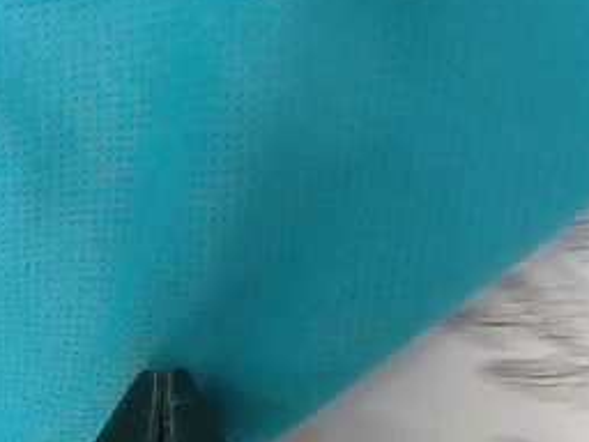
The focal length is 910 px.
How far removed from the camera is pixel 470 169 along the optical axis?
0.13 m

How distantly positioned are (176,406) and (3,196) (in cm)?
5.0

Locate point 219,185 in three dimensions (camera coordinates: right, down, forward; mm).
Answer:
(-12, -5, 138)

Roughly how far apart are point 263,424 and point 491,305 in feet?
0.14

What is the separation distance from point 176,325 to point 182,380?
0.01 metres

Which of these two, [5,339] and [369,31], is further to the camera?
[5,339]

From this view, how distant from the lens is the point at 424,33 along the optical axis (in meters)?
0.13

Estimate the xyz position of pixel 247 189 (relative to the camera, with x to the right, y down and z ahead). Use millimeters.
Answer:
(-7, -5, 138)

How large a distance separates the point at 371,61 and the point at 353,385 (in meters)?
0.05

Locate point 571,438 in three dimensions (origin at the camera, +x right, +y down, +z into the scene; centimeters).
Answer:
(4.1, 3.3, 14.0)

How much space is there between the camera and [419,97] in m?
0.13

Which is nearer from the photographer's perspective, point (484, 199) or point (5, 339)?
point (484, 199)

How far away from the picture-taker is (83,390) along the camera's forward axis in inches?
6.00

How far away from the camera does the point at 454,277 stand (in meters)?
0.14

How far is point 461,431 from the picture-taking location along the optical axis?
14.3 cm

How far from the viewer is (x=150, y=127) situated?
13.9 centimetres

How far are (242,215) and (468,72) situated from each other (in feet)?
0.12

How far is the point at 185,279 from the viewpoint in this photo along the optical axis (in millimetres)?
143

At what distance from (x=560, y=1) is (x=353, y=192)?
37 mm

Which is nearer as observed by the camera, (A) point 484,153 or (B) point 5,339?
(A) point 484,153

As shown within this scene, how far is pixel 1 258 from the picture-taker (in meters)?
0.15
